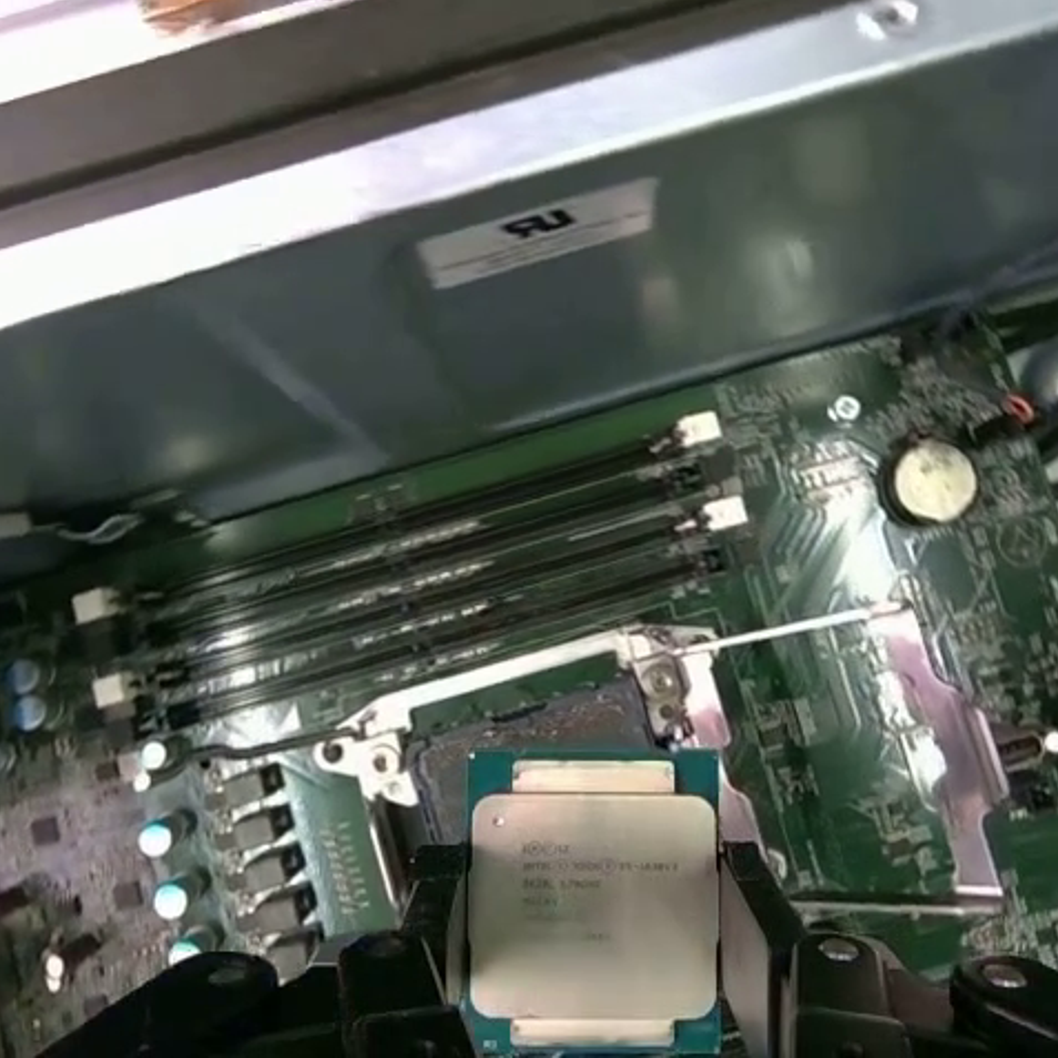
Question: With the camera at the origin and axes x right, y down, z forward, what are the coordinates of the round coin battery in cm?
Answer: (9.4, -1.4, 21.3)

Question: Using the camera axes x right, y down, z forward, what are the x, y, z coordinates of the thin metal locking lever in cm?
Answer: (6.5, 2.3, 21.7)

